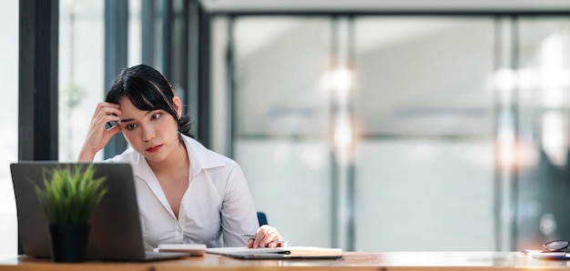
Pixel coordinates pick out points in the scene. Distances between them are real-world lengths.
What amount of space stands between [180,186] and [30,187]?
2.22 ft

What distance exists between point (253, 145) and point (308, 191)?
61cm

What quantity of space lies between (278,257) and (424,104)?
5.66 metres

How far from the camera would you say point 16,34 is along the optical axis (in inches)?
108

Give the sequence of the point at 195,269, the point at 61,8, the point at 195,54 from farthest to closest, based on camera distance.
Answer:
the point at 195,54 > the point at 61,8 > the point at 195,269

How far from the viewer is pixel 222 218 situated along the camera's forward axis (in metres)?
2.79

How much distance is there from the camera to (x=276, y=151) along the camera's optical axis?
7.77 m

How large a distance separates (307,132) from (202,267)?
5811 mm

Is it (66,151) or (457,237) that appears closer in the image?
(66,151)

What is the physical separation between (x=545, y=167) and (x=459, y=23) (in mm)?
1406

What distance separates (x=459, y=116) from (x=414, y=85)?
0.46 m

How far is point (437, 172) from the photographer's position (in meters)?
7.64

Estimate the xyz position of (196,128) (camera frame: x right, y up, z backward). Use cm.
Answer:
(-65, 5, -668)

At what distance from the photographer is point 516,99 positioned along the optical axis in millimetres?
7680

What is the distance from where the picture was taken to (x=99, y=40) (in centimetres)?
383

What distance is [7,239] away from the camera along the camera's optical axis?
2.74 meters

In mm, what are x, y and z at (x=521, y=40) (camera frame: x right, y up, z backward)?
(1988, 801, -7695)

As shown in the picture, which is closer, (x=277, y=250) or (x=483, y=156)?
(x=277, y=250)

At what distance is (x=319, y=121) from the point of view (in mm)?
7762

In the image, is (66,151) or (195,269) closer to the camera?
(195,269)

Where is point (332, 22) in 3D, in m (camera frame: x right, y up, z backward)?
(0.41, 0.97, -7.79)

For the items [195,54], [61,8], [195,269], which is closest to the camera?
[195,269]

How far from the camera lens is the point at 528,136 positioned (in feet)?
25.1
